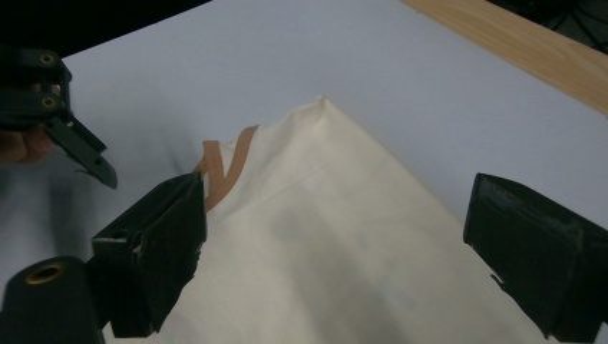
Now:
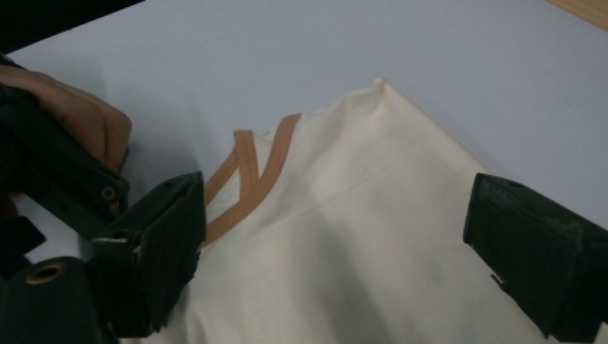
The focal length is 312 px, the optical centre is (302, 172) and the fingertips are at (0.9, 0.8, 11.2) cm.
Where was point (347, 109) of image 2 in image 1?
[296, 120]
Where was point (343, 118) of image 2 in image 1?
[292, 127]
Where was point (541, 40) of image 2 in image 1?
[451, 63]
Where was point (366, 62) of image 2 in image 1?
[310, 82]
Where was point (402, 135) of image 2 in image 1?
[339, 139]
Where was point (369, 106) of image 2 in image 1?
[313, 117]
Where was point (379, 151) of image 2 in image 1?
[321, 152]
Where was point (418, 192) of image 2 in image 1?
[350, 183]
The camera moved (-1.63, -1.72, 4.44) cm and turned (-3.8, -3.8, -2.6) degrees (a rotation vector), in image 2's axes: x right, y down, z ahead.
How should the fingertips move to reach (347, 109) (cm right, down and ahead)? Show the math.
Same point in image 1: (296, 120)
Lens distortion: small
Corrected for the turn = (296, 120) rotated by (3.8, 3.8, 2.6) degrees = (320, 99)
Shift in x = 320 − 347 = -27 px
Pixels from centre = 320 − 302 = 18 px
Depth = (focal length × move right − pixels from centre × move ahead) ÷ shift = (312 × (-1.63) − 18 × 4.44) ÷ (-27) = (-508.56 − 79.92) ÷ (-27) = -588.48 ÷ (-27) = 21.8 cm
Right of the camera = (x − centre x) × depth ÷ focal length = (347 − 302) × 21.8 ÷ 312 = 3.1 cm
Down from the camera = (y − centre y) × depth ÷ focal length = (109 − 172) × 21.8 ÷ 312 = -4.4 cm
Offset = (right, down, depth) − fingertips = (3.1, -4.4, 21.8) − (0.9, 0.8, 11.2) = (2.2, -5.2, 10.6) cm
Between the fingers? no
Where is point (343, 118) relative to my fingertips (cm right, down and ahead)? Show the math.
Same point in image 1: (292, 127)
Lens distortion: small
Corrected for the turn = (292, 127) rotated by (3.8, 3.8, 2.6) degrees = (315, 106)
Shift in x = 315 − 343 = -28 px
Pixels from centre = 315 − 302 = 13 px
Depth = (focal length × move right − pixels from centre × move ahead) ÷ shift = (312 × (-1.63) − 13 × 4.44) ÷ (-28) = (-508.56 − 57.72) ÷ (-28) = -566.28 ÷ (-28) = 20.2 cm
Right of the camera = (x − centre x) × depth ÷ focal length = (343 − 302) × 20.2 ÷ 312 = 2.7 cm
Down from the camera = (y − centre y) × depth ÷ focal length = (118 − 172) × 20.2 ÷ 312 = -3.5 cm
Offset = (right, down, depth) − fingertips = (2.7, -3.5, 20.2) − (0.9, 0.8, 11.2) = (1.8, -4.3, 9.0) cm
Between the fingers? no
